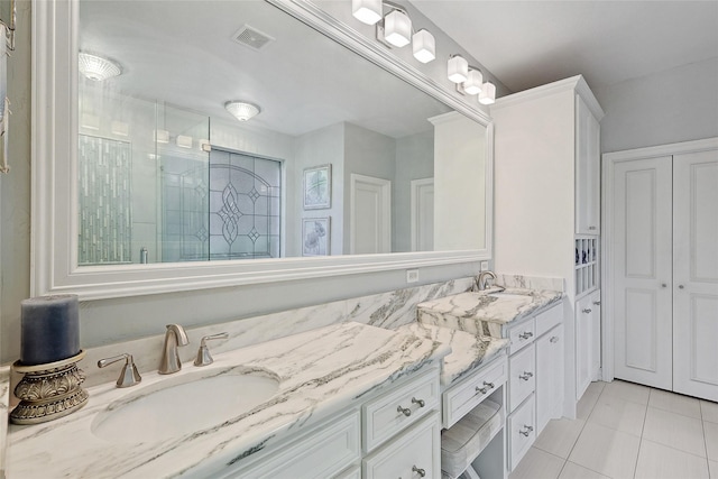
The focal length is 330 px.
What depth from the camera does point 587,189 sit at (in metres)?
2.53

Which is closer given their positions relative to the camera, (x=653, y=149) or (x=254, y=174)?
(x=254, y=174)

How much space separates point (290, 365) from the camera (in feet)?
3.23

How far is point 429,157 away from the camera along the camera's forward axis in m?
2.01

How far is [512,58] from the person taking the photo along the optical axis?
252cm

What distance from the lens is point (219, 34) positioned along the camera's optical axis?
1.10 m

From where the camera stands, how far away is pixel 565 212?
2.30 metres

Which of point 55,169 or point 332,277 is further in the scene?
point 332,277

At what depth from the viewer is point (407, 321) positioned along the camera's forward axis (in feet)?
5.95

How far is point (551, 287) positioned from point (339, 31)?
6.98 feet

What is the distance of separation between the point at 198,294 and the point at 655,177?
11.5ft

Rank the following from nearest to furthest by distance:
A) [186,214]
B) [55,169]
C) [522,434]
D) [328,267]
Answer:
1. [55,169]
2. [186,214]
3. [328,267]
4. [522,434]

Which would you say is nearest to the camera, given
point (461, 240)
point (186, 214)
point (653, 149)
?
point (186, 214)

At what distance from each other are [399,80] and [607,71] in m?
2.13

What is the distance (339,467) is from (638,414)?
8.81 feet

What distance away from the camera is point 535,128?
2.45m

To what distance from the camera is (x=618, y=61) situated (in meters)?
2.58

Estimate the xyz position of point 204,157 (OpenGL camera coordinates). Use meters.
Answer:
(-0.51, 0.27, -1.09)

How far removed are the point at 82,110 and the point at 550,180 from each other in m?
2.59

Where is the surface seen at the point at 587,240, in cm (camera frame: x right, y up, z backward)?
(189, -1, -274)

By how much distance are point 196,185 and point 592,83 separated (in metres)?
3.47

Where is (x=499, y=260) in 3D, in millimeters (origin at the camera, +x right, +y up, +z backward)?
(1121, -170, -2633)
